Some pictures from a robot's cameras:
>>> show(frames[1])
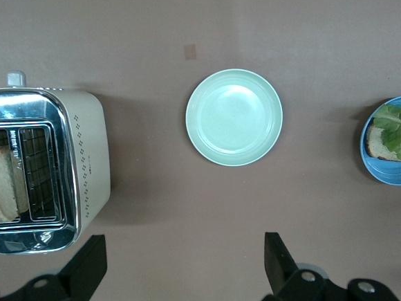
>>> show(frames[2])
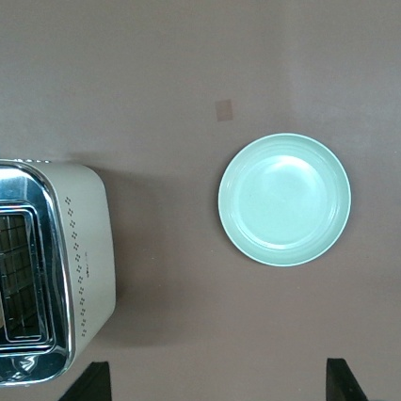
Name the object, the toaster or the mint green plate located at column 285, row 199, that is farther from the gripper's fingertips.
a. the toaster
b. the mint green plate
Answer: b. the mint green plate
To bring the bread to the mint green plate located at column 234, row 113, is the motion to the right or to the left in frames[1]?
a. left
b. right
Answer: b. right
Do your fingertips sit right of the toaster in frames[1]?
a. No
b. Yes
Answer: b. Yes
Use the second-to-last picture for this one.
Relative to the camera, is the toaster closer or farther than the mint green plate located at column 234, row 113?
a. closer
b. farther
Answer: a. closer
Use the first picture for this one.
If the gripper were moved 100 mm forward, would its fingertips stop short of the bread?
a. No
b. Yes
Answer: b. Yes
